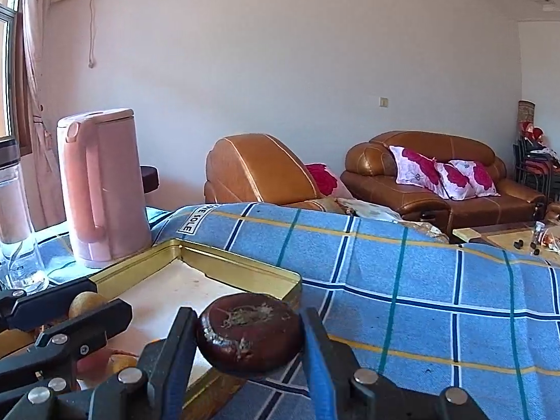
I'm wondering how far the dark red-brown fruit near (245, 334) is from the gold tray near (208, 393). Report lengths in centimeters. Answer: It comes to 13.0 centimeters.
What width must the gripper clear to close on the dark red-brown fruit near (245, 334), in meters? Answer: Close to 0.037 meters.
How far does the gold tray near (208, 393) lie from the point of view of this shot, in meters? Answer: Maybe 0.199 meters.
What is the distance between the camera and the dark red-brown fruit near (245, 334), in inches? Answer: Close to 3.9 inches.
